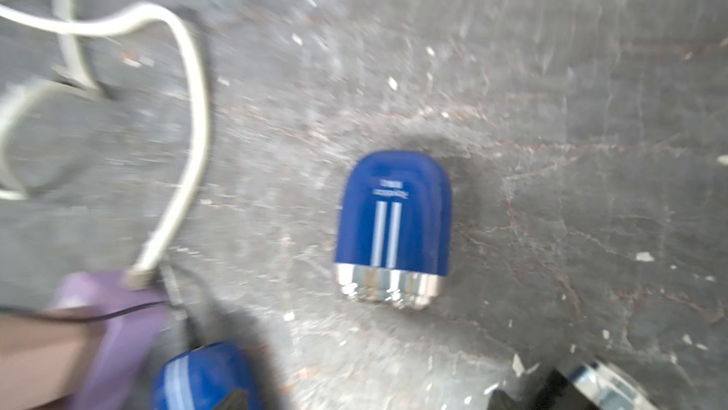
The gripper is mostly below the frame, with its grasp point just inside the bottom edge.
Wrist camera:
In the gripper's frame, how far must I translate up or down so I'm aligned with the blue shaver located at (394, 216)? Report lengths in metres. It's 0.043 metres up.
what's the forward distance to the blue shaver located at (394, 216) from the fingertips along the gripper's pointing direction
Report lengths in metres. Around 0.055 metres to go.
